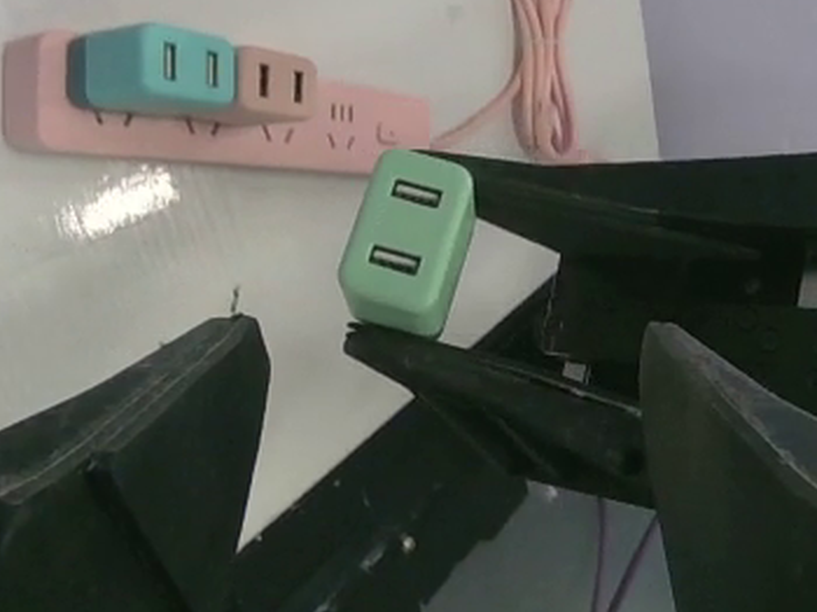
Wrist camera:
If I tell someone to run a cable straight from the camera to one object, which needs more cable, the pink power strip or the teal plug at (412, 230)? the pink power strip
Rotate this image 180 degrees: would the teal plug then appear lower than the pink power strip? no
